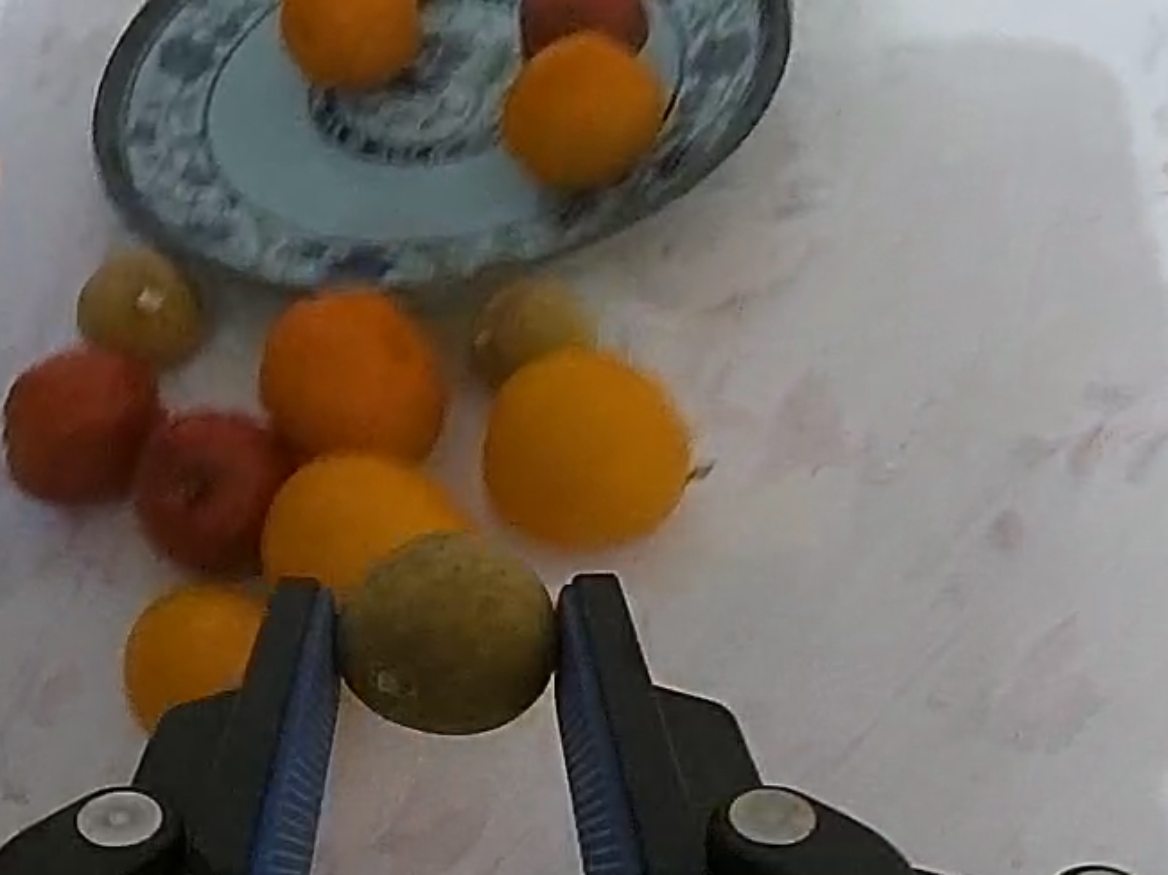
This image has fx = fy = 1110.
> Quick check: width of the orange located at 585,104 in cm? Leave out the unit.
3.4
